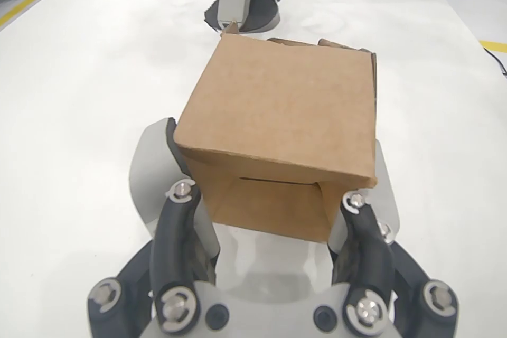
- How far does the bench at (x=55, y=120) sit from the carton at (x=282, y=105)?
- 20.4 centimetres
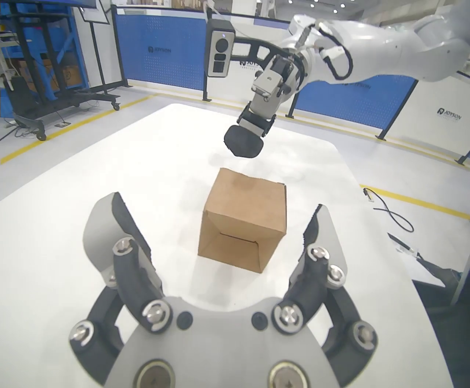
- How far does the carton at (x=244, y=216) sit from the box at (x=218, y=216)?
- 2.4 centimetres
